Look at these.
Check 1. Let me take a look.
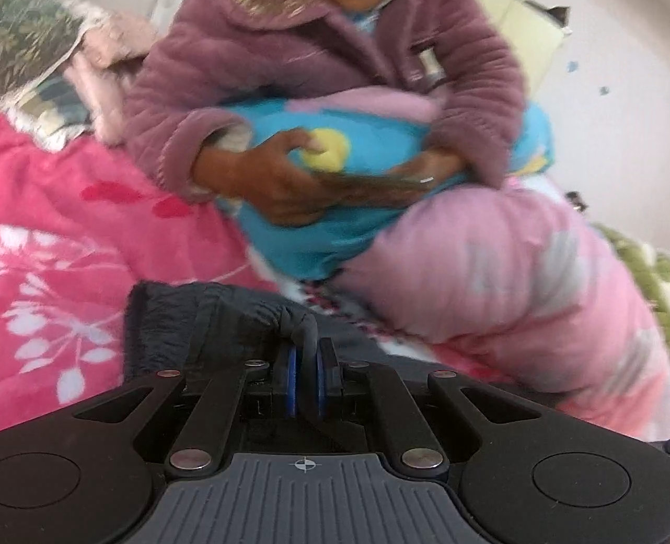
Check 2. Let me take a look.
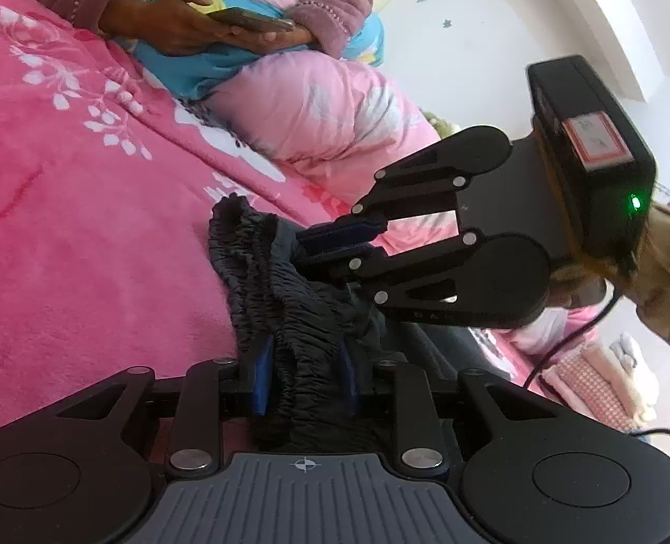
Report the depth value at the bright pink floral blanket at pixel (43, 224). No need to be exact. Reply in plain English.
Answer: The bright pink floral blanket at pixel (43, 224) has a depth from the camera of 117 millimetres.
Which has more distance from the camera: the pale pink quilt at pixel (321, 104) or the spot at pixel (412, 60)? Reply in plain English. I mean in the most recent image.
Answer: Of the pair the spot at pixel (412, 60) and the pale pink quilt at pixel (321, 104), the one farther out is the spot at pixel (412, 60).
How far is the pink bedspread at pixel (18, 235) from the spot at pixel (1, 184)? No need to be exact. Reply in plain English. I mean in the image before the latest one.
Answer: In the real scene, the pink bedspread at pixel (18, 235) and the spot at pixel (1, 184) are separated by 95 millimetres, point to point.
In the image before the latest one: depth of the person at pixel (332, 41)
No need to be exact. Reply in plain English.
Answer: In camera coordinates, the person at pixel (332, 41) has a depth of 383 millimetres.
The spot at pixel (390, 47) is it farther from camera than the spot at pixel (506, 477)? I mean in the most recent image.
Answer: yes
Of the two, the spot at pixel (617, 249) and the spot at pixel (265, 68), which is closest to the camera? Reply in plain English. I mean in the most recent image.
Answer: Between the spot at pixel (617, 249) and the spot at pixel (265, 68), the one closer to the camera is the spot at pixel (617, 249).
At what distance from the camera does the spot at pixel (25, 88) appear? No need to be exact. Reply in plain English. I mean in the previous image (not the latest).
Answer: The spot at pixel (25, 88) is at a depth of 303 millimetres.
